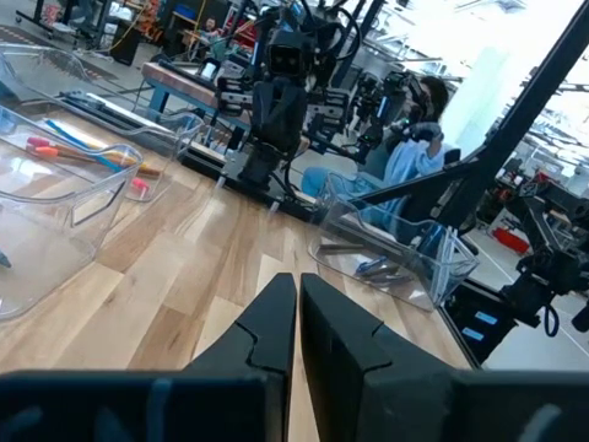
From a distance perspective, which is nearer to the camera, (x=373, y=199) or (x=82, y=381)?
(x=82, y=381)

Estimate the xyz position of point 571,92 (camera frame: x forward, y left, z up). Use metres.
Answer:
(4.105, -2.729, 1.269)

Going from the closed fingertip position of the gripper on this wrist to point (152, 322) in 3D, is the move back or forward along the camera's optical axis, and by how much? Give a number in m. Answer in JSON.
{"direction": "forward", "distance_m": 0.224}

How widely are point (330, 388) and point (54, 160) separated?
53.6 cm

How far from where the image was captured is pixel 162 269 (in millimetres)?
406

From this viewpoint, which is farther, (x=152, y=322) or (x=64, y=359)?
(x=152, y=322)

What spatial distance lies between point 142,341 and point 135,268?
0.324 feet

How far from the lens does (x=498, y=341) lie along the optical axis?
32.84 inches

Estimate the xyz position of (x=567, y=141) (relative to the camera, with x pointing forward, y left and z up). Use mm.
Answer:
(4058, -2665, 775)

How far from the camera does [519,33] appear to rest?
395.6 centimetres

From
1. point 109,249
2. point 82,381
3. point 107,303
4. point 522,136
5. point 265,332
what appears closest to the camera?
point 82,381

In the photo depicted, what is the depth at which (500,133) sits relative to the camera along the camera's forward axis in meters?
0.691

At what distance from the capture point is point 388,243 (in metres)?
0.770

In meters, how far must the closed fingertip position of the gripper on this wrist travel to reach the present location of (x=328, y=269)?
0.501

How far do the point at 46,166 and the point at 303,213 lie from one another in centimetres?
42.7

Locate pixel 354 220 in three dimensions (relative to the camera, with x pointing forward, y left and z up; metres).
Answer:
(0.744, -0.108, 0.001)

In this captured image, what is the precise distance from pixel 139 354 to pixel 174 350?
1.20 inches

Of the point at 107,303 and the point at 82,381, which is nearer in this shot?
the point at 82,381

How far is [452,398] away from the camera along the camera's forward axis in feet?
0.129

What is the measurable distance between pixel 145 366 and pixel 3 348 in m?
0.095

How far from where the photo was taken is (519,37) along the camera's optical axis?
3.949 meters

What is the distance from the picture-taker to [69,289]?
1.047 ft

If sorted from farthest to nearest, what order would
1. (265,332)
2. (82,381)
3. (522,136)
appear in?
(522,136)
(265,332)
(82,381)

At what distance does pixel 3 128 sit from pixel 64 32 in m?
4.404

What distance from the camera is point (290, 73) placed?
60.2 cm

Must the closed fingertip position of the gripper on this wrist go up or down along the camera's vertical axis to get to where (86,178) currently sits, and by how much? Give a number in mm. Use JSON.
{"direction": "up", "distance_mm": 75}

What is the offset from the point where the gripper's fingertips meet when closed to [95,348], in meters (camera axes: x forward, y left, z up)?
(0.173, 0.150, -0.074)
